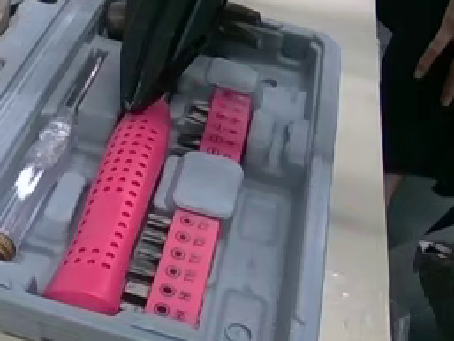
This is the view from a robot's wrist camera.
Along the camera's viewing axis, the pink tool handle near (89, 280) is 8 inches out.
